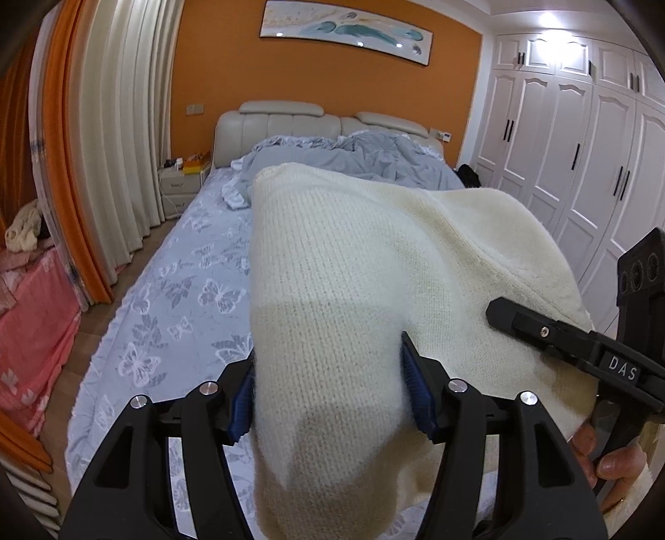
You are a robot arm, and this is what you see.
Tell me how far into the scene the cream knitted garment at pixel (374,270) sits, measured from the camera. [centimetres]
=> approximately 11.4 centimeters
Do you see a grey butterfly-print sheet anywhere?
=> yes
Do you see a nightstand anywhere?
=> yes
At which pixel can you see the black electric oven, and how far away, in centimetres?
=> can't see any black electric oven
